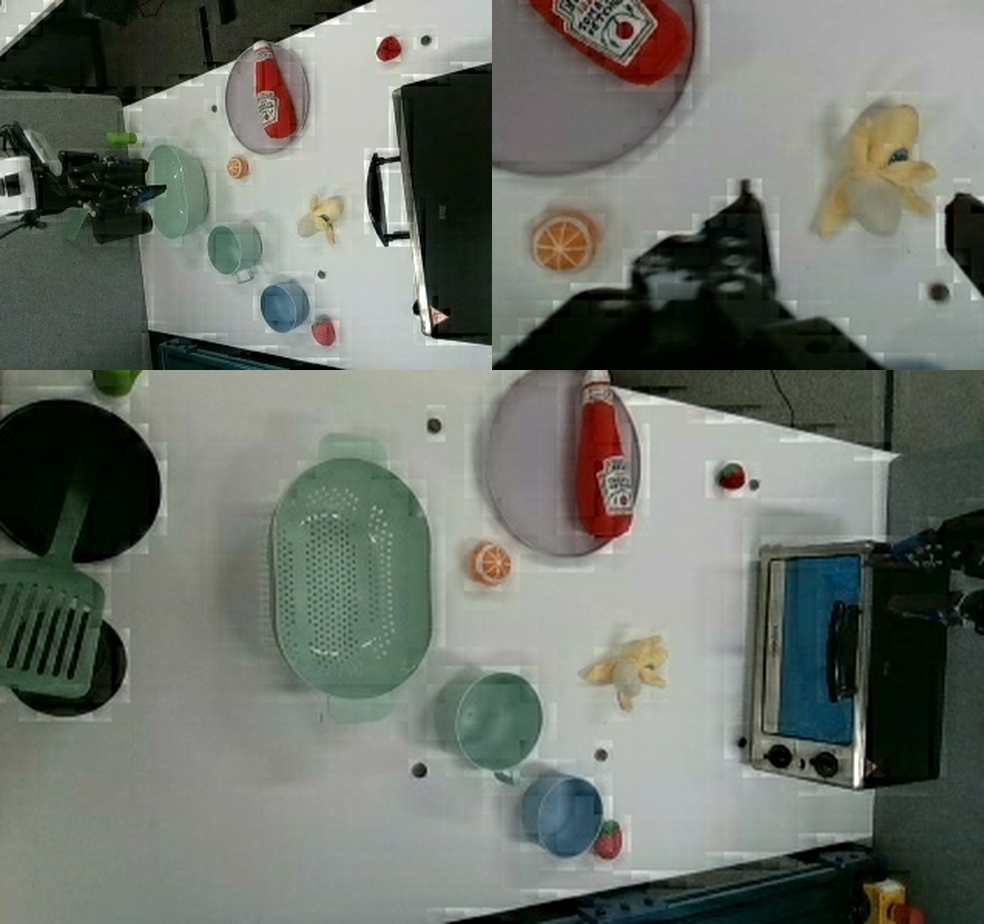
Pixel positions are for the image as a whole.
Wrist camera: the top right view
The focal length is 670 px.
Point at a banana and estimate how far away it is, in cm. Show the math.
Location: (876, 168)
Edge pixels: (851, 126), (887, 233)
Apparent size = √((887 − 851)² + (233 − 126)²) = 113 px
Physical size ≈ 9.6 cm
Distance = focal length × physical size / apparent size = 670 × 9.6 / 113 = 56.9 cm
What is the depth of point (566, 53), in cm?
55.1
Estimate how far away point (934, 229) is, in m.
0.57
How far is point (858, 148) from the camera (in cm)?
57.0
